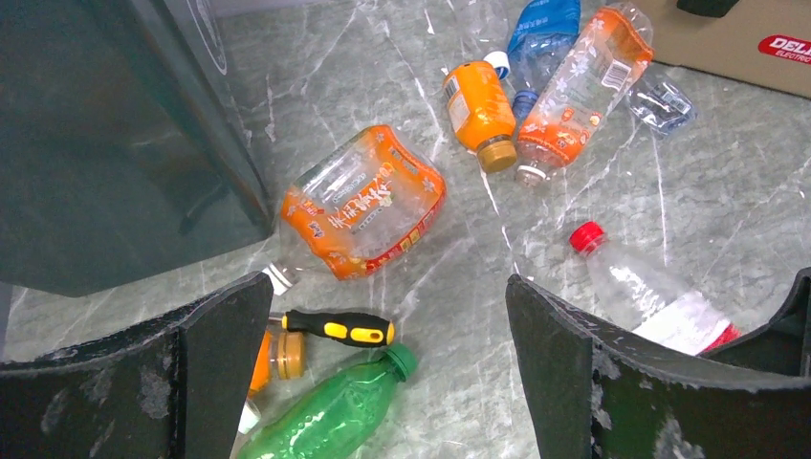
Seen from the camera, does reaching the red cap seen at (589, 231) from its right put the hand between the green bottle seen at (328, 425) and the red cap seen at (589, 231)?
No
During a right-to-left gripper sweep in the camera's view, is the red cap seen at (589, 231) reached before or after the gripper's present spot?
Before
